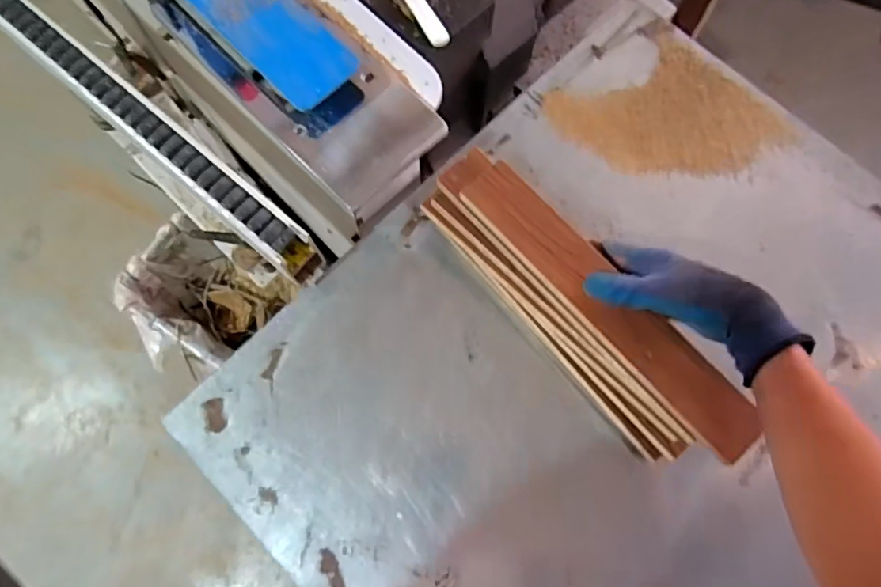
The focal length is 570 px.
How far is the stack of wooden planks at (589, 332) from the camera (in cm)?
57.3
